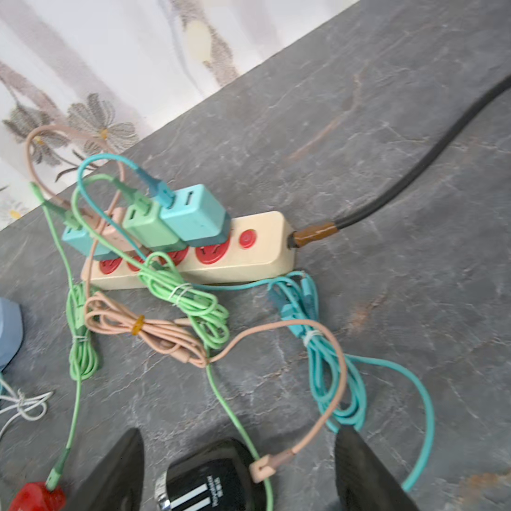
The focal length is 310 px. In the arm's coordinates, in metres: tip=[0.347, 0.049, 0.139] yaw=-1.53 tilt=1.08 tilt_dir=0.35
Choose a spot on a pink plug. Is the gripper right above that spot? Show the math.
Pink plug: pixel (262, 469)
Going straight down, the gripper lands at: (340, 459)
Gap right in the image: about -0.044 m
Gap up in the image: about -0.005 m
Image right, in the arm's axes = (cos(yaw), sin(yaw)) = (cos(-1.53), sin(-1.53)) = (0.041, -0.999)
Image up, in the arm's axes = (-sin(yaw), cos(yaw)) = (0.999, 0.041)
Move = gap right * image right + gap up * image up = -0.044 * (0.041, -0.999) + (-0.005) * (0.999, 0.041) = (-0.007, 0.044) m
Goal = tip + move = (0.347, 0.049) + (-0.007, 0.044) = (0.340, 0.093) m
Distance to move = sqrt((-0.007)^2 + 0.044^2) = 0.045 m
Lined up (within 0.02 m)? 0.045 >= 0.02, so no
